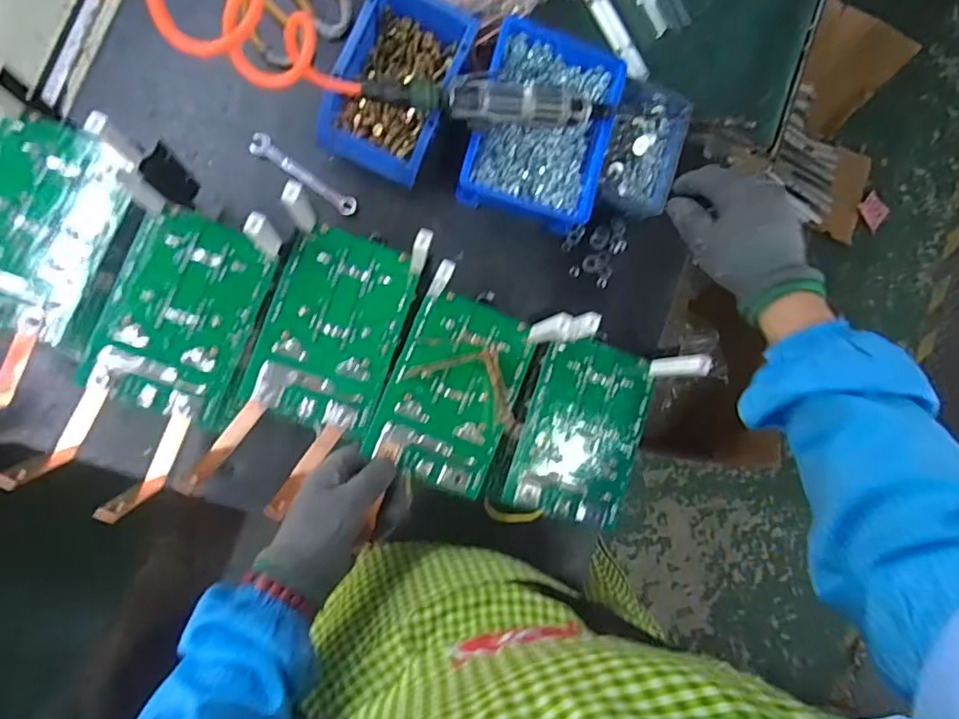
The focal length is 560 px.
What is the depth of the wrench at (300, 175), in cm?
61.8
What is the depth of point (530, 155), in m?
0.606
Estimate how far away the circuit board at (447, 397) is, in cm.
50.4
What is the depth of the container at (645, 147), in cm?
65.7
